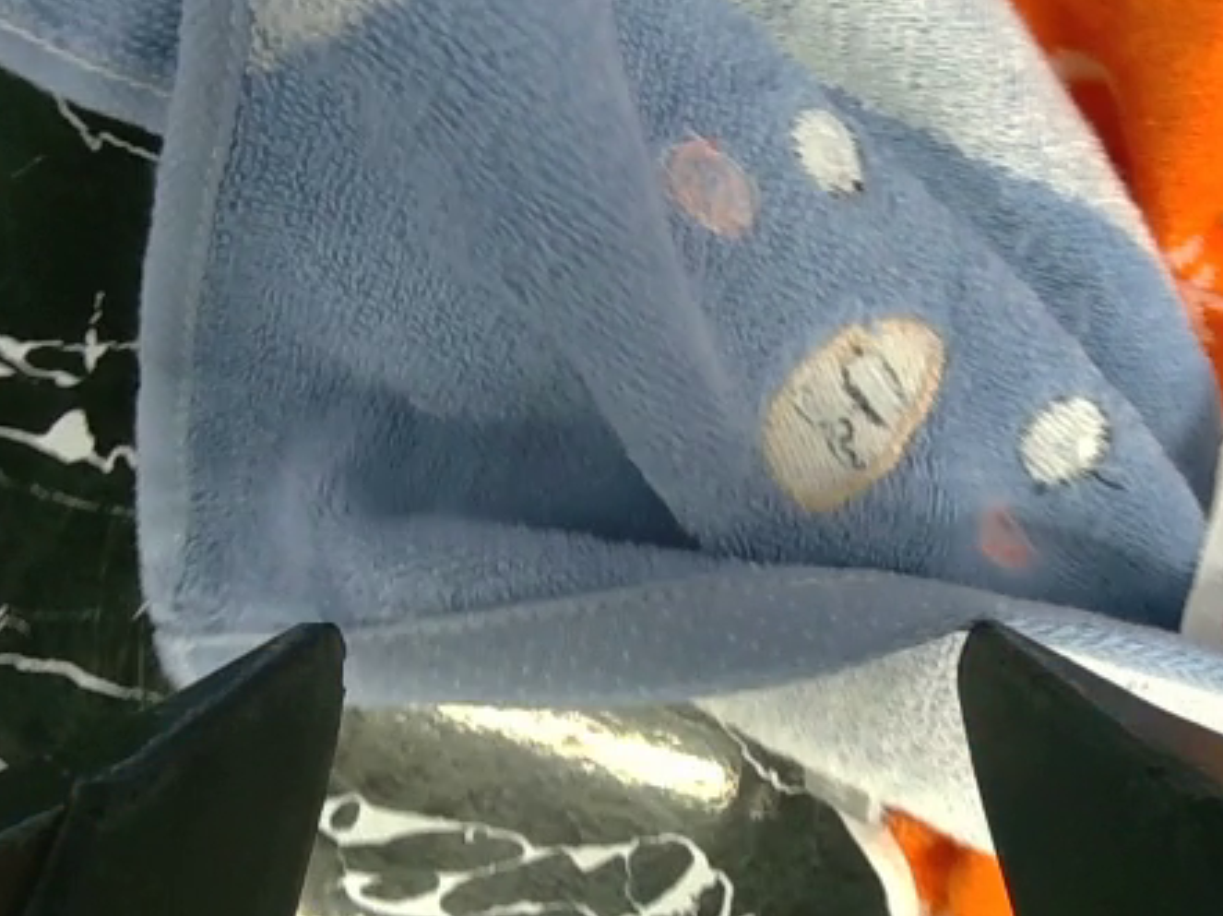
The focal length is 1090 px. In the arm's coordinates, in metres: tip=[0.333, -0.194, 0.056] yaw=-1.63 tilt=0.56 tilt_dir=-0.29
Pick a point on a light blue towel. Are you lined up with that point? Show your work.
Light blue towel: at (654, 278)
Where the gripper would land: (642, 635)
Gap right in the picture: about 0.003 m
Gap up in the picture: about 0.049 m
Picture right, in the arm's axes = (cos(yaw), sin(yaw)) = (cos(-1.63), sin(-1.63)) = (-0.059, -0.998)
Picture up, in the arm's axes = (-sin(yaw), cos(yaw)) = (0.998, -0.059)
Move = gap right * picture right + gap up * picture up = 0.003 * (-0.059, -0.998) + 0.049 * (0.998, -0.059) = (0.049, -0.006) m
Target = tip + move = (0.333, -0.194) + (0.049, -0.006) = (0.382, -0.200) m
Distance to move = sqrt(0.049^2 + (-0.006)^2) = 0.049 m
Lined up (within 0.02 m)? 0.049 >= 0.02, so no
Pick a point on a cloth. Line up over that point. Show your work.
Cloth: at (1199, 37)
Where the gripper would land: (642, 635)
Gap right in the picture: about 0.084 m
Gap up in the picture: about 0.081 m
Picture right, in the arm's axes = (cos(yaw), sin(yaw)) = (cos(-1.63), sin(-1.63)) = (-0.059, -0.998)
Picture up, in the arm's axes = (-sin(yaw), cos(yaw)) = (0.998, -0.059)
Move = gap right * picture right + gap up * picture up = 0.084 * (-0.059, -0.998) + 0.081 * (0.998, -0.059) = (0.076, -0.089) m
Target = tip + move = (0.333, -0.194) + (0.076, -0.089) = (0.409, -0.283) m
Distance to move = sqrt(0.076^2 + (-0.089)^2) = 0.117 m
Lined up to begin with (within 0.02 m)? 0.117 >= 0.02, so no
